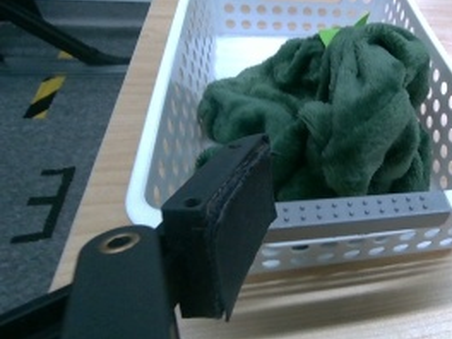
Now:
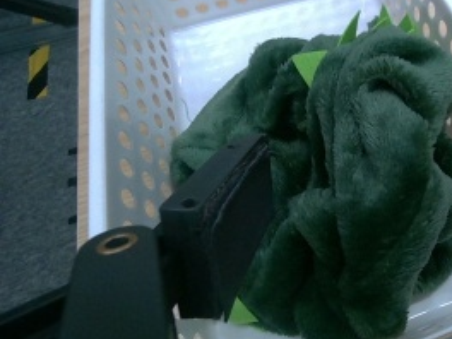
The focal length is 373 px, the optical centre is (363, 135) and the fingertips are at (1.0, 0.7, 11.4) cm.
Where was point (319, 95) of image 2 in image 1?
[333, 47]
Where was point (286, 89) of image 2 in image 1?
[310, 50]
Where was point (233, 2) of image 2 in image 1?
[270, 26]
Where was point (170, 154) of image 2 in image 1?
[200, 98]
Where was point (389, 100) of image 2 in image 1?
[381, 49]
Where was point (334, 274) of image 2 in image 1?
[323, 147]
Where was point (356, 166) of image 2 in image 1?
[351, 77]
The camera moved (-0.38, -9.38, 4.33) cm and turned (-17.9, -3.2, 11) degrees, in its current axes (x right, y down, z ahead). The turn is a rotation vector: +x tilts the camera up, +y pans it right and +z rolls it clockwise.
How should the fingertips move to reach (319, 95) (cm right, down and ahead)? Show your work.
In image 1: (333, 47)
Lens distortion: small
Corrected for the turn = (333, 47) rotated by (17.9, 3.2, -11) degrees = (321, -82)
Shift in y = -82 - 95 = -177 px
Pixels from centre = -82 - 135 = -217 px
Depth = (focal length · move down - pixels from centre · move ahead) / shift = (373 · (-9.38) - (-217) · 4.33) / (-177) = (-3498.74 - (-939.61)) / (-177) = -2559.13 / (-177) = 14.5 cm
Right of the camera = (x - centre x) · depth / focal length = (319 - 363) · 14.5 / 373 = -1.7 cm
Down from the camera = (y - centre y) · depth / focal length = (95 - 135) · 14.5 / 373 = -1.6 cm
From the fingertips = (right, down, depth) - fingertips = (-1.7, -1.6, 14.5) - (1.0, 0.7, 11.4) = (-2.7, -2.3, 3.1) cm
Would closing now pinch that exact spot? no
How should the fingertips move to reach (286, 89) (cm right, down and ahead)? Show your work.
In image 1: (310, 50)
Lens distortion: small
Corrected for the turn = (310, 50) rotated by (17.9, 3.2, -11) degrees = (297, -73)
Shift in y = -73 - 89 = -162 px
Pixels from centre = -73 - 135 = -208 px
Depth = (focal length · move down - pixels from centre · move ahead) / shift = (373 · (-9.38) - (-208) · 4.33) / (-162) = (-3498.74 - (-900.64)) / (-162) = -2598.1 / (-162) = 16.0 cm
Right of the camera = (x - centre x) · depth / focal length = (286 - 363) · 16.0 / 373 = -3.3 cm
Down from the camera = (y - centre y) · depth / focal length = (89 - 135) · 16.0 / 373 = -2.0 cm
From the fingertips = (right, down, depth) - fingertips = (-3.3, -2.0, 16.0) - (1.0, 0.7, 11.4) = (-4.3, -2.7, 4.6) cm
Would closing now pinch that exact spot? no
